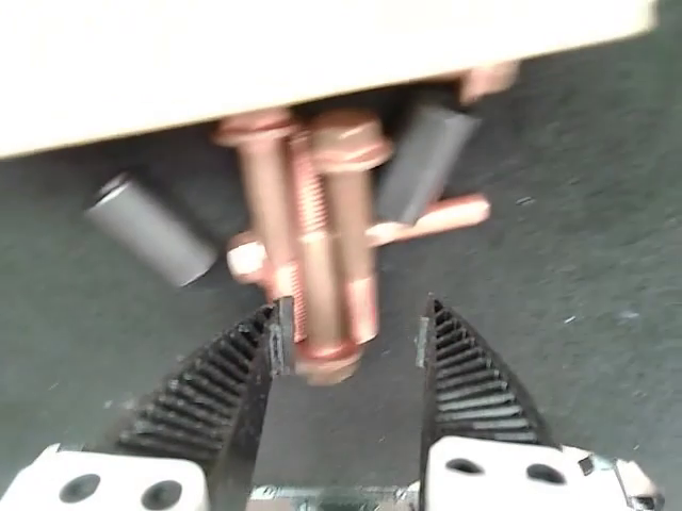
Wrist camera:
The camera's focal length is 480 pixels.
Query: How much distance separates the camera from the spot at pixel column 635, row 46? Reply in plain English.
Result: Around 10.7 centimetres.
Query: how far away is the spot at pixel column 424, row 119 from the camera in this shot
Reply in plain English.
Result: 11.5 centimetres from the camera.
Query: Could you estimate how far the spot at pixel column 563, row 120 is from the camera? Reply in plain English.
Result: It's roughly 11.9 centimetres from the lens.
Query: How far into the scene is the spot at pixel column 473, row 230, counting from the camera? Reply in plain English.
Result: About 14.1 centimetres.
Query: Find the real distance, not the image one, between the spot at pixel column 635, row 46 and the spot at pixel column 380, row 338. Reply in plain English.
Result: 11.1 centimetres or so.
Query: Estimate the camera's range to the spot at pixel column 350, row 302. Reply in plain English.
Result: Roughly 15.0 centimetres from the viewpoint.
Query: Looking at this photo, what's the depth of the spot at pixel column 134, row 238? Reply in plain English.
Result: Looks like 14.1 centimetres.
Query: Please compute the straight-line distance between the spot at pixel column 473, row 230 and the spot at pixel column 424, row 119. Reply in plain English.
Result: They're about 4.1 centimetres apart.
